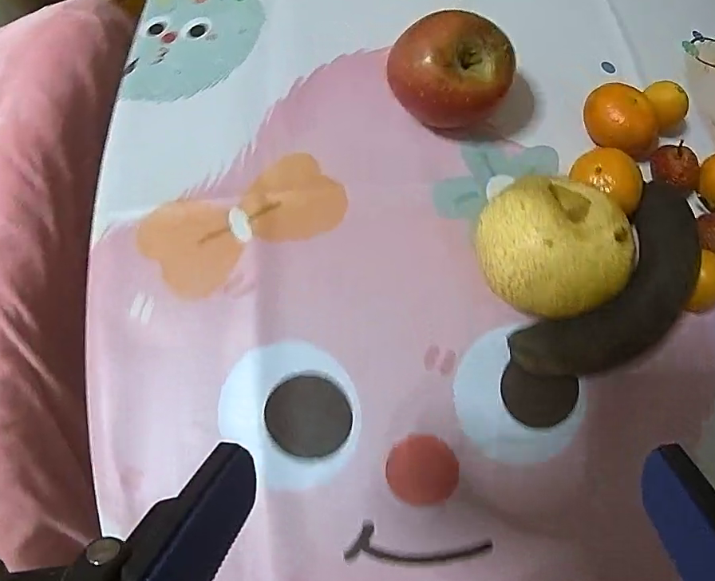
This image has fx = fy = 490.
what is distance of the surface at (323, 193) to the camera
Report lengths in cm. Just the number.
25.1
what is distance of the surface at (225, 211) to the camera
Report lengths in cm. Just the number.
24.9
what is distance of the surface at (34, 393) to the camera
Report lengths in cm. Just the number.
39.7
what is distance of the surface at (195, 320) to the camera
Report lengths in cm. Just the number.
23.5
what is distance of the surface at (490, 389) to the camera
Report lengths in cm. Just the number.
22.4
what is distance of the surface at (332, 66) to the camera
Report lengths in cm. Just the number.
27.3
